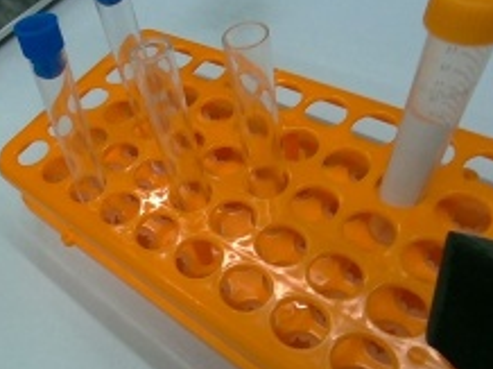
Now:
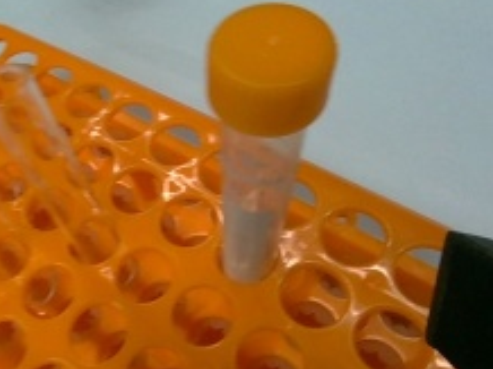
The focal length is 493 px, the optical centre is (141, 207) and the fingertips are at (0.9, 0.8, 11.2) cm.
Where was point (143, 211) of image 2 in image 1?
[305, 160]
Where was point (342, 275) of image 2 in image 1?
[485, 200]
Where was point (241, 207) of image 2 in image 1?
[425, 121]
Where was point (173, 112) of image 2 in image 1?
[318, 90]
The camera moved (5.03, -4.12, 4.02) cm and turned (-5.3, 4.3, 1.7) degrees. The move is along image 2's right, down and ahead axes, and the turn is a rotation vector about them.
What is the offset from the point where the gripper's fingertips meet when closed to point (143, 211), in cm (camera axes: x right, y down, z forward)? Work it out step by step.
Same point in image 1: (305, 160)
Lens distortion: small
Without the rotation = (305, 160) rotated by (5.3, -4.3, -1.7) degrees = (265, 111)
Disparity in x = 265 − 143 = 122 px
Pixels from centre = 265 − 141 = 124 px
Depth = (focal length × move right − pixels from centre × move ahead) / disparity = (493 × 5.03 − 124 × 4.02) / 122 = (2479.79 − 498.48) / 122 = 1981.31 / 122 = 16.2 cm
Right of the camera = (x − centre x) × depth / focal length = (143 − 141) × 16.2 / 493 = 0.1 cm
Down from the camera = (y − centre y) × depth / focal length = (211 − 207) × 16.2 / 493 = 0.1 cm
Offset = (right, down, depth) − fingertips = (0.1, 0.1, 16.2) − (0.9, 0.8, 11.2) = (-0.8, -0.7, 5.0) cm
Would the fingertips close on that exact spot? no
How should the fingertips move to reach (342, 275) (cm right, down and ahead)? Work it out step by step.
Same point in image 1: (485, 200)
Lens distortion: small
Without the rotation = (485, 200) rotated by (5.3, -4.3, -1.7) degrees = (434, 146)
Disparity in y = 146 − 275 = -129 px
Pixels from centre = 146 − 207 = -61 px
Depth = (focal length × move down − pixels from centre × move ahead) / disparity = (493 × (-4.12) − (-61) × 4.02) / (-129) = (-2031.16 − (-245.22)) / (-129) = -1785.94 / (-129) = 13.8 cm
Right of the camera = (x − centre x) × depth / focal length = (342 − 141) × 13.8 / 493 = 5.6 cm
Down from the camera = (y − centre y) × depth / focal length = (275 − 207) × 13.8 / 493 = 1.9 cm
Offset = (right, down, depth) − fingertips = (5.6, 1.9, 13.8) − (0.9, 0.8, 11.2) = (4.7, 1.1, 2.6) cm
Would the fingertips close on that exact spot? no
